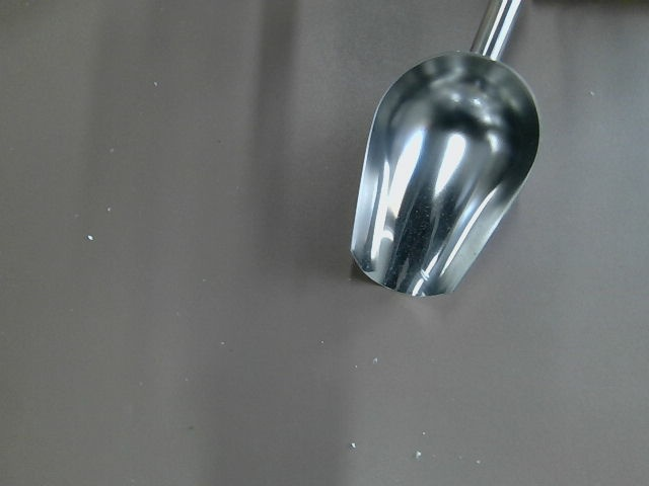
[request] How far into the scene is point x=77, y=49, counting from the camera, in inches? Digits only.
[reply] 13.6
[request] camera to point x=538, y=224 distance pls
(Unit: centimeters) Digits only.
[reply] 30.4
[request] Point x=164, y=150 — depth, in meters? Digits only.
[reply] 0.331
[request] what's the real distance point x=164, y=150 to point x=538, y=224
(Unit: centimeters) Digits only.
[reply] 25.9
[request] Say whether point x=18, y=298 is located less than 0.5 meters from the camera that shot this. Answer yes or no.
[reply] Yes
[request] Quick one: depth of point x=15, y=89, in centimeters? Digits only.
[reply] 34.7
